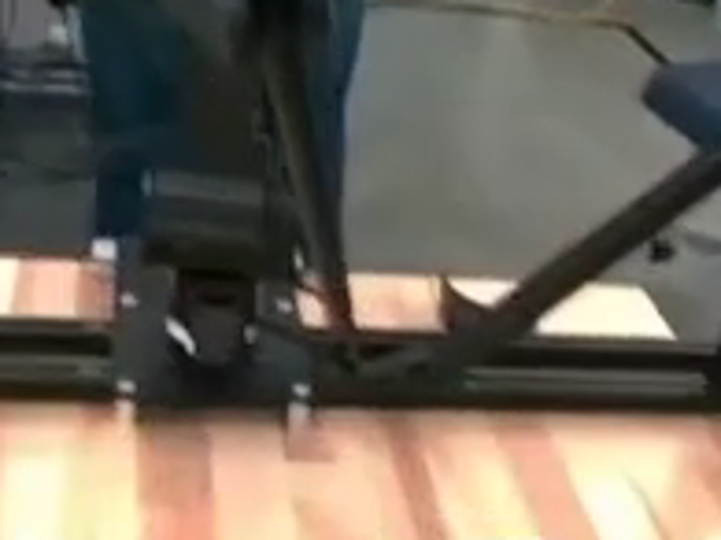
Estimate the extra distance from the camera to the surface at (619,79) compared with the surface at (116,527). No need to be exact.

3.7m

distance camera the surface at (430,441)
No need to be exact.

0.8m

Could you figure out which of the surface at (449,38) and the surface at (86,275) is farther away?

The surface at (449,38)

